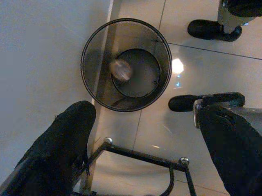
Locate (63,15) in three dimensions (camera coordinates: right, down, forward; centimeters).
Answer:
(-14.6, -18.4, 36.0)

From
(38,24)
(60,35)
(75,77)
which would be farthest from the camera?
(75,77)

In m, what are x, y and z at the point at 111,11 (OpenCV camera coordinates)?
(-0.070, -0.306, 0.578)

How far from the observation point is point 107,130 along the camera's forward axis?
2.315ft

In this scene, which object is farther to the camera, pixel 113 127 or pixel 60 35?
pixel 113 127

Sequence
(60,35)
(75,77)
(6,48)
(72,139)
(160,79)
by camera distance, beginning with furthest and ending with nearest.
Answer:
(160,79) → (75,77) → (60,35) → (6,48) → (72,139)

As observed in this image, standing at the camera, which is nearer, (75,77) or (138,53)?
(75,77)

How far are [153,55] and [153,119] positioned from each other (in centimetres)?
24.7

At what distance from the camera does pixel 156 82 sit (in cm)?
62.1

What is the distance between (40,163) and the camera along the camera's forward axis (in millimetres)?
58

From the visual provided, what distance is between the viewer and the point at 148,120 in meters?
0.67

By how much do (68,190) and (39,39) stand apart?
1.039ft

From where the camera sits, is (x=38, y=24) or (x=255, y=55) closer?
(x=38, y=24)

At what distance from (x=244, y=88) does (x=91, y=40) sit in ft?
1.85

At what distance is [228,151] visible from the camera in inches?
2.95

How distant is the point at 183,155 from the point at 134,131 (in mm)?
214

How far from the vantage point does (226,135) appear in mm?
76

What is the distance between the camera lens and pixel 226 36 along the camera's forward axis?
0.58 metres

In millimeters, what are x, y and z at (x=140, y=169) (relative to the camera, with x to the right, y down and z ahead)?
(37, 279, 672)

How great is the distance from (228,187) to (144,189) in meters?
0.68

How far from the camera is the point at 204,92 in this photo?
639 millimetres

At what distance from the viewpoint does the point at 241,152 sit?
0.07m

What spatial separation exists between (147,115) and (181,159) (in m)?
0.22
